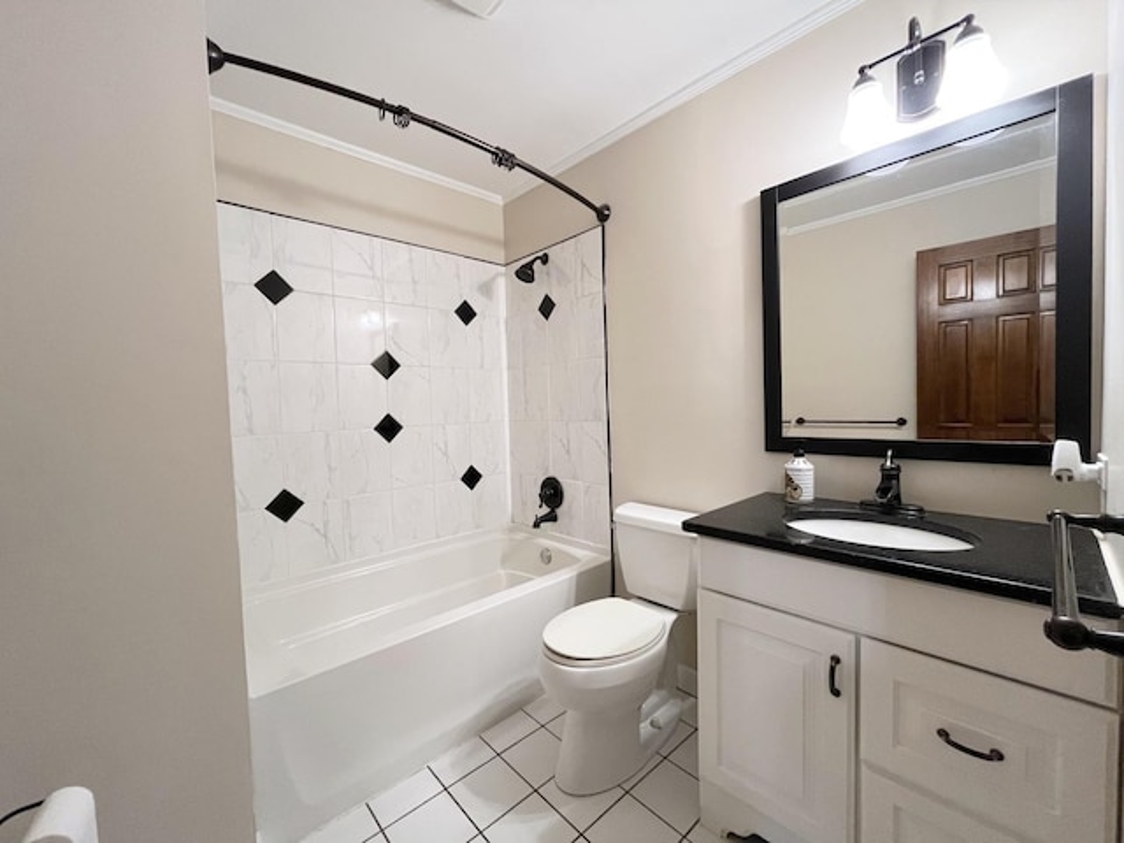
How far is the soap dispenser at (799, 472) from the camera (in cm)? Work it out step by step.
Opposite edges: (799, 448), (799, 502)
Physical span ~ 16.4 cm
Span in the image = 502 - 448 = 54 px
Focal length ~ 450 px
Depth = focal length * physical span / span in the image = 450 * 16.4 / 54 = 136.7 cm
